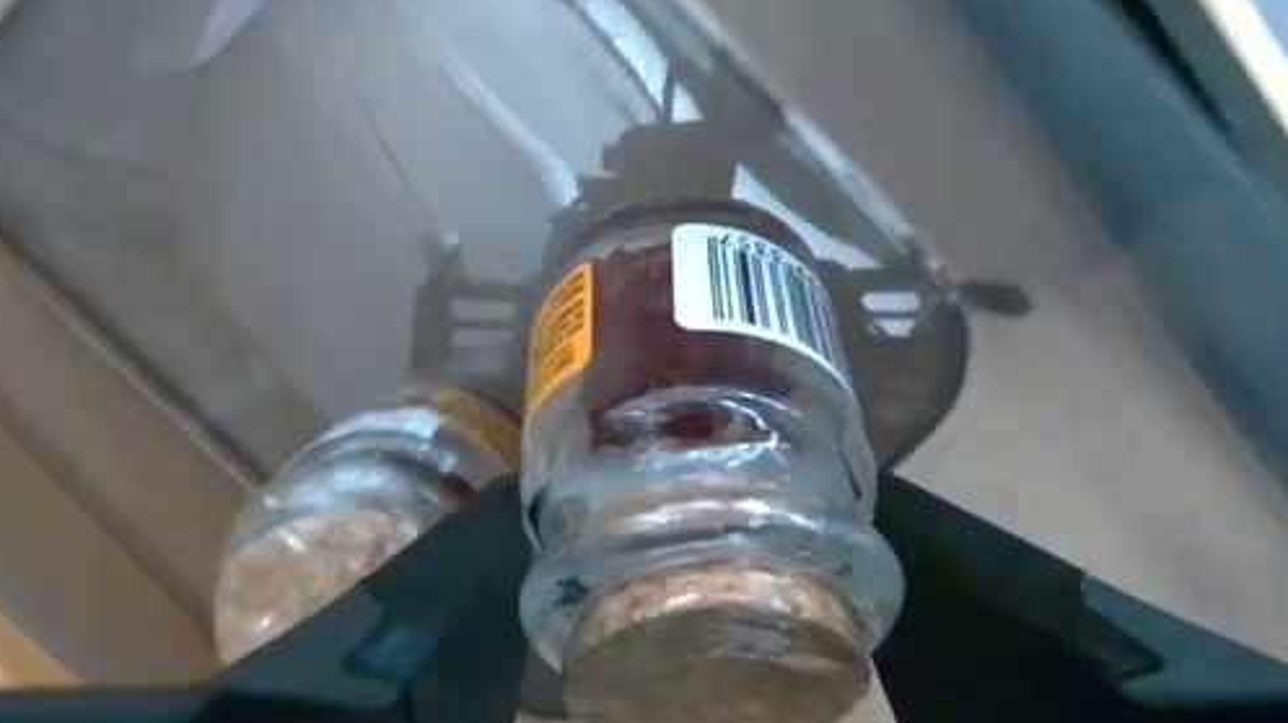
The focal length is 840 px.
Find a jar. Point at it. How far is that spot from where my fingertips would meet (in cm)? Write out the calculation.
Where the fingertips would meet: at (683, 522), depth ≈ 10.9 cm
Jar: at (716, 581), depth ≈ 7.4 cm
Forward = object depth − fingertip depth = 7.4 − 10.9 = -3.5 cm
Right of the fingertips ≈ 0.0 cm
Down from the fingertips ≈ -0.1 cm
Straight-line distance = √(forward² + right² + down²) = √((-3.5)² + 0.0² + (-0.1)²) = 3.5 cm
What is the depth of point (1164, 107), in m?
0.136
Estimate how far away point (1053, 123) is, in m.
0.147
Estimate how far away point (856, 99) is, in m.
0.150
